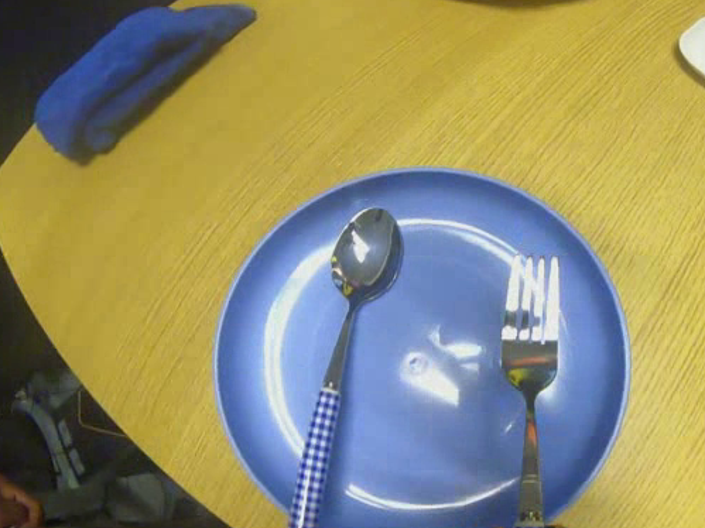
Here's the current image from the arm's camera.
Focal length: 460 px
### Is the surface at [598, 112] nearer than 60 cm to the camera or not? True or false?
true

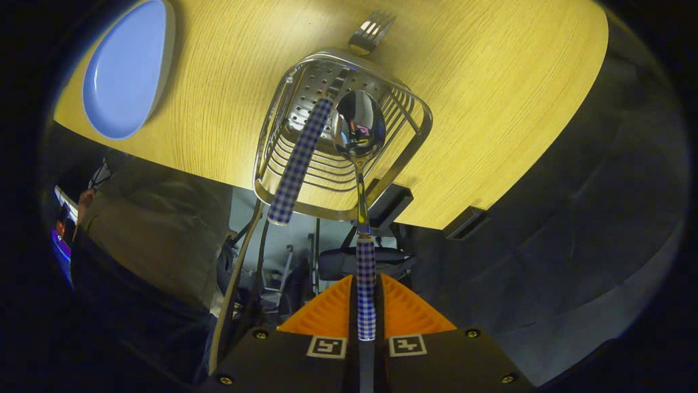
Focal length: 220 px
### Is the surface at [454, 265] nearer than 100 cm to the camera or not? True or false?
true

